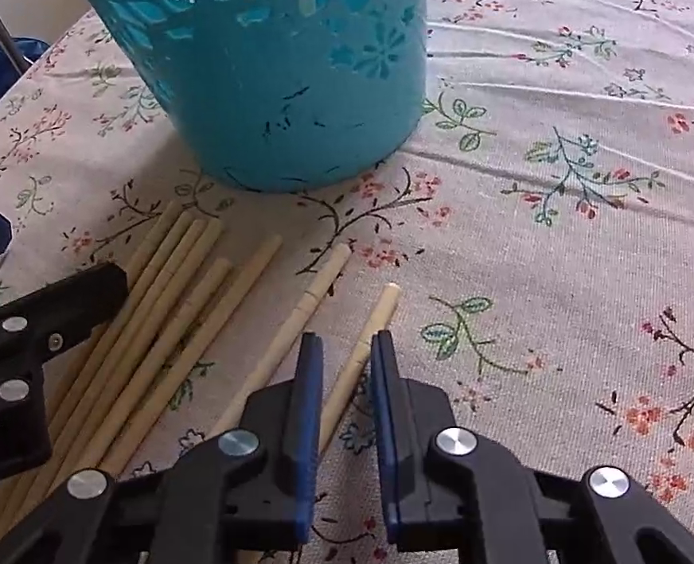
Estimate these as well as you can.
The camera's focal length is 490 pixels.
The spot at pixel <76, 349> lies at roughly 15 cm from the camera.
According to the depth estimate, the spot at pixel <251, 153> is 15 cm from the camera.
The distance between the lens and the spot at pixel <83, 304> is 13 cm.
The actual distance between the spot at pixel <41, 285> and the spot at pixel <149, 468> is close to 9 cm.
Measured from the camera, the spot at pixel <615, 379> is 11 cm away.
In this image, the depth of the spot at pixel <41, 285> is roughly 17 cm.
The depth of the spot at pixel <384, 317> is 14 cm.
